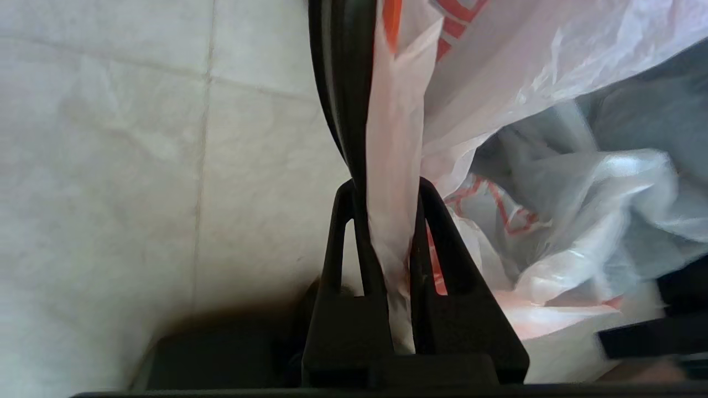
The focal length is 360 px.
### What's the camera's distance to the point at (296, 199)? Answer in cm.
47.8 centimetres

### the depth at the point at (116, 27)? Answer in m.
0.321 metres

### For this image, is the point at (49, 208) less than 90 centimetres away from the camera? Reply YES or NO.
YES

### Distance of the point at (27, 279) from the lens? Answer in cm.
48.6 centimetres

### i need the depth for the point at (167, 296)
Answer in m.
0.552 metres

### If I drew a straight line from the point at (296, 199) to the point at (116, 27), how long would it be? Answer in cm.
25.9 centimetres

